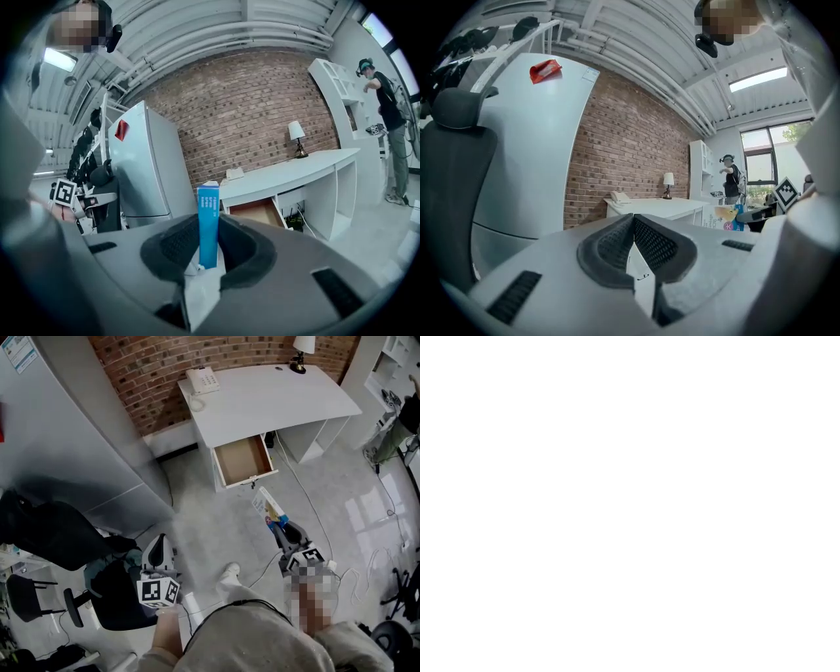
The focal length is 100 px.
Can you measure the surface at <277, 136> to the drawer at <258, 211>? Measure in centimeters. Return JSON.
Answer:
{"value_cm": 84.2}
Say the depth of the surface at <277, 136>. Measure in centimeters. Return JSON.
Answer:
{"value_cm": 95.0}
Depth estimate for the drawer at <258, 211>, please. Measure in centimeters. Return JSON.
Answer:
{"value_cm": 59.5}
What's the distance to the surface at <291, 199> from the camera position? Measure in centimeters. Return JSON.
Answer:
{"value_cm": 84.6}
Tell me the distance from the camera to the surface at <225, 156>. Measure in centimeters. Return JSON.
Answer:
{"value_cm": 107.6}
Depth check: which is nearer the camera, the surface at <202, 111> or the surface at <240, 205>? Return JSON.
Answer:
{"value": "surface at <240, 205>"}
